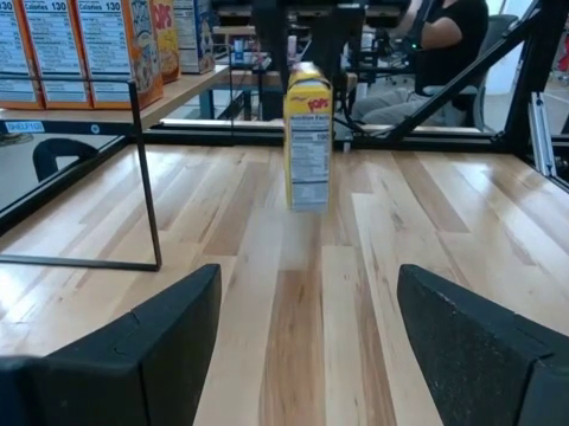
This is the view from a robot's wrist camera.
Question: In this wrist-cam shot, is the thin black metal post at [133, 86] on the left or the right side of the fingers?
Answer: Left

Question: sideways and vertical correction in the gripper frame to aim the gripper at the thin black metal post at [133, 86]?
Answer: 5.0 inches left, 1.9 inches up

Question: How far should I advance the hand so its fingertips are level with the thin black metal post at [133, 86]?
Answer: 8.9 inches

